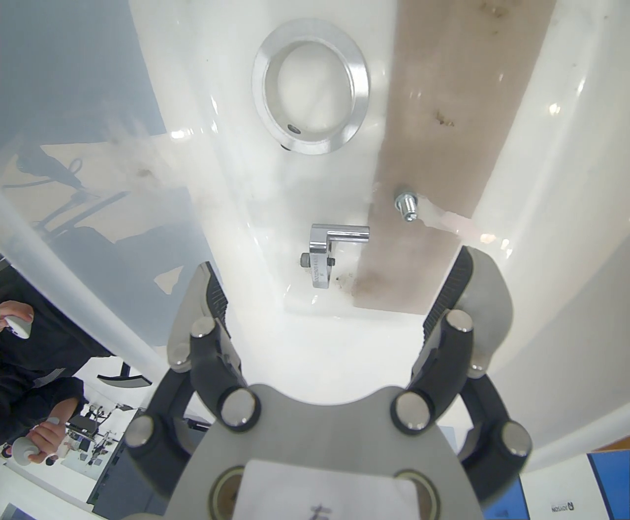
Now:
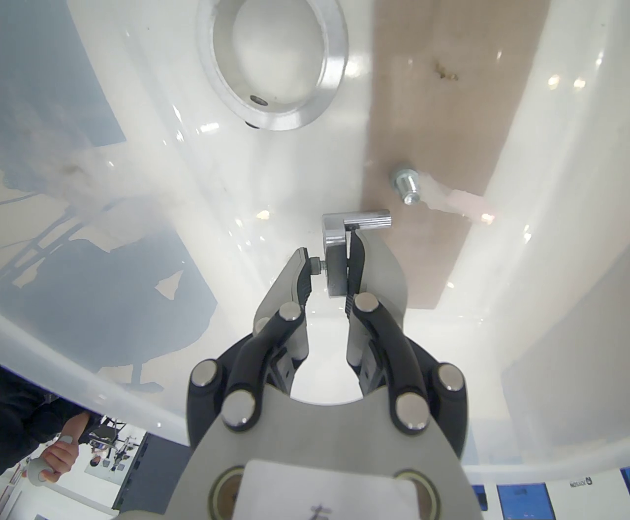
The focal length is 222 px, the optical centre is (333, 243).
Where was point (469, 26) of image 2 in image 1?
[465, 88]
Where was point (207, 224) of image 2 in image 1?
[231, 224]
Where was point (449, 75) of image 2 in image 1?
[447, 122]
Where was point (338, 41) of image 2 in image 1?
[363, 91]
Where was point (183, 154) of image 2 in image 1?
[222, 165]
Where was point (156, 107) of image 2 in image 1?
[207, 127]
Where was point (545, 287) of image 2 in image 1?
[524, 301]
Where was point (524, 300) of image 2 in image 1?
hidden
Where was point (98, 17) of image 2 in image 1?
[172, 54]
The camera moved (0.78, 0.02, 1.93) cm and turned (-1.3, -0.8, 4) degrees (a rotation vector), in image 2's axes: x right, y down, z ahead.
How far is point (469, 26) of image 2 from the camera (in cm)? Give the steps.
Match in image 1: (465, 88)
Lens distortion: small
Corrected for the turn = (465, 88) rotated by (1.3, 0.8, -4) degrees = (460, 70)
Parallax in y = 70 − 26 = 44 px
Pixels from centre = 70 − 243 = -173 px
Depth = (focal length × move down − pixels from centre × move ahead) ÷ parallax = (222 × 0.02 − (-173) × 1.93) ÷ 44 = (4.44 − (-333.89)) ÷ 44 = 338.33 ÷ 44 = 7.7 cm
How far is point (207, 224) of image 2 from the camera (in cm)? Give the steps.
Match in image 1: (231, 224)
Lens distortion: small
Corrected for the turn = (231, 224) rotated by (1.3, 0.8, -4) degrees = (233, 226)
Parallax in x = 233 − 207 = 26 px
Pixels from centre = 233 − 333 = -100 px
Depth = (focal length × move right − pixels from centre × move ahead) ÷ parallax = (222 × 0.78 − (-100) × 1.93) ÷ 26 = (173.16 − (-193)) ÷ 26 = 366.16 ÷ 26 = 14.1 cm
